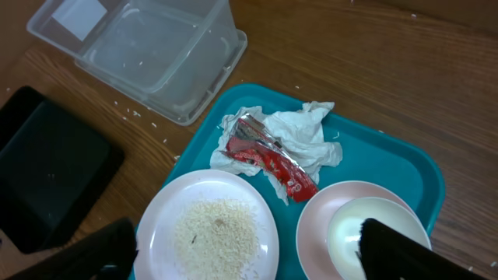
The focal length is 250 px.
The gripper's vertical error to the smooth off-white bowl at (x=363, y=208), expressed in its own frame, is 9 centimeters down.
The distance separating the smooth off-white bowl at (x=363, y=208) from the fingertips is 20 centimeters.
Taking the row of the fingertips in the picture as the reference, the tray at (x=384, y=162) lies above it.
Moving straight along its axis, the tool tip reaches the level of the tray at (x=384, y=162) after 19 centimeters.
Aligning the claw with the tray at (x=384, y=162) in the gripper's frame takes 16 centimeters to the right and 8 centimeters down.
